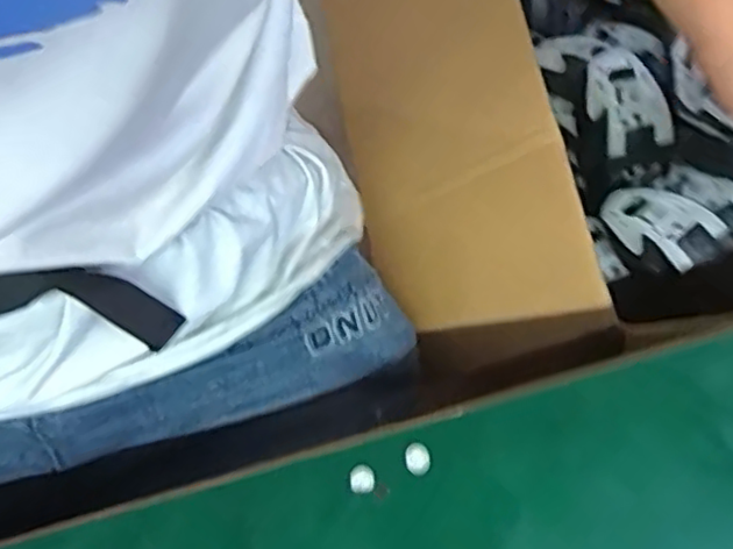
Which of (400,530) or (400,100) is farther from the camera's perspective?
(400,100)

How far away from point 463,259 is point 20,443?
308mm

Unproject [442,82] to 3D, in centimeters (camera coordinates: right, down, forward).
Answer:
(6.0, -15.2, 58.5)

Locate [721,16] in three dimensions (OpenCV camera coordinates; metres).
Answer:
(0.197, -0.143, 0.410)

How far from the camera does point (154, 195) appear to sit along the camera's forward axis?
0.352 meters

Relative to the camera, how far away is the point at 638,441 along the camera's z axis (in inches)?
13.00

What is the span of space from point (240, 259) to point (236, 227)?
0.060 ft

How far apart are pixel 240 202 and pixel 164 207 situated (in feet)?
0.218

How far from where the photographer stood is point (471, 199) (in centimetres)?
54.3

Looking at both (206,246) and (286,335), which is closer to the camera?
(206,246)

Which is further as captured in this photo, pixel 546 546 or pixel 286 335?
pixel 286 335

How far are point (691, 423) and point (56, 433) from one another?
32.1cm

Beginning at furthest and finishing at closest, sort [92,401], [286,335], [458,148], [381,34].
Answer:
[381,34] → [458,148] → [286,335] → [92,401]

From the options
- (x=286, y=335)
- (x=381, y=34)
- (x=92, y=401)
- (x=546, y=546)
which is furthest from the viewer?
(x=381, y=34)

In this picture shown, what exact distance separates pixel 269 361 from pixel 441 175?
8.42 inches

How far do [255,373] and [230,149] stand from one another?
13.9 centimetres

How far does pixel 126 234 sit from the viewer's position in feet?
1.133

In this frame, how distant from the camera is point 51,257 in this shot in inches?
12.61

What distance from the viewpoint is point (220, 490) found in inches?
12.90

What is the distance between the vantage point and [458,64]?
1.897 ft

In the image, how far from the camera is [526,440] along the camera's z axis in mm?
334

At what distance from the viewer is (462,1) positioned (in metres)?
0.589

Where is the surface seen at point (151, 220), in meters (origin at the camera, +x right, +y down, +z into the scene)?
(-0.103, -0.026, 0.353)
